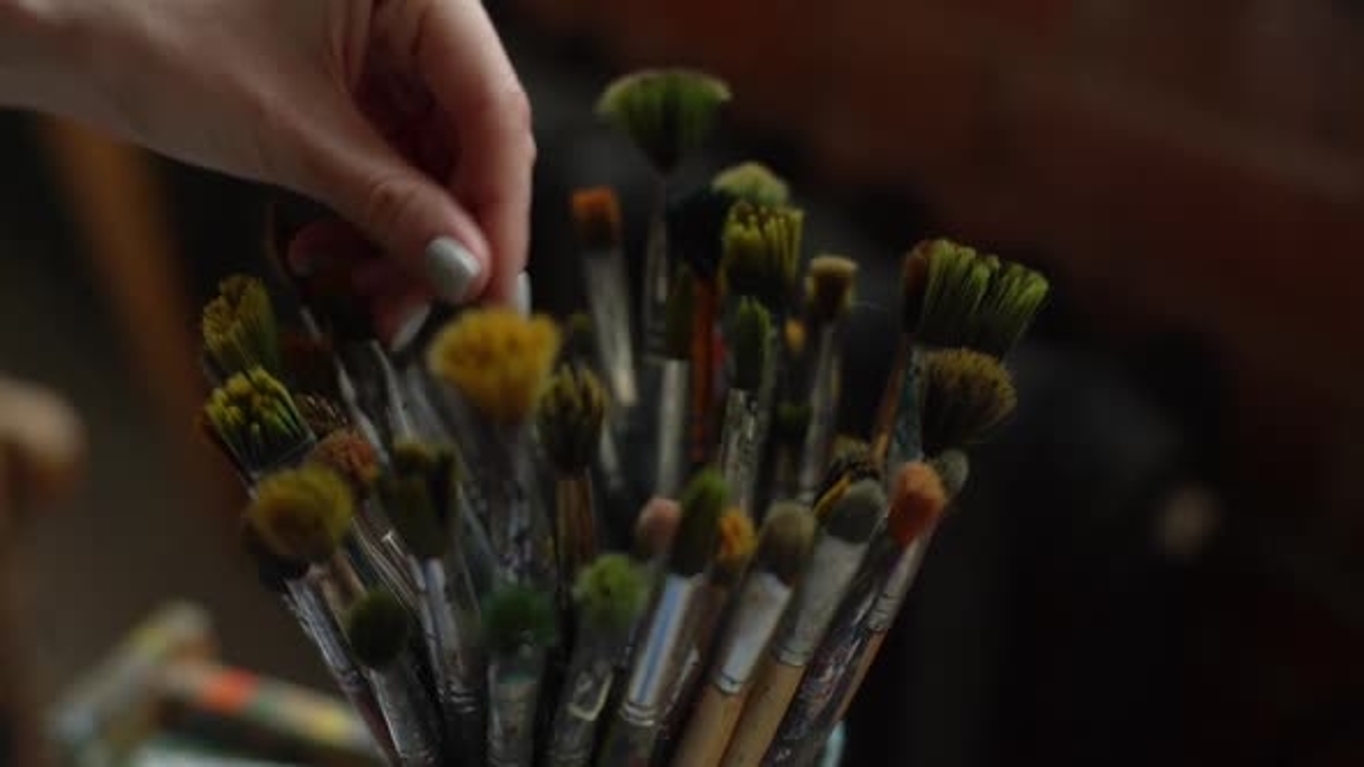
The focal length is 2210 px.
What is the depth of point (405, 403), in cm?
56.8
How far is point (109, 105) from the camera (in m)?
0.613
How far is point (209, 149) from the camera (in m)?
0.616
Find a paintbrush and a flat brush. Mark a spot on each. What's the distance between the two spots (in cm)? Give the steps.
Paintbrush: at (664, 144), depth ≈ 58.6 cm
Flat brush: at (824, 363), depth ≈ 58.0 cm
Offset across the image ≈ 7.2 cm
Depth offset = 58.6 − 58.0 = 0.6 cm
Distance = √(offset across the image² + depth offset²) = √(7.2² + 0.6²) = 7.2 cm
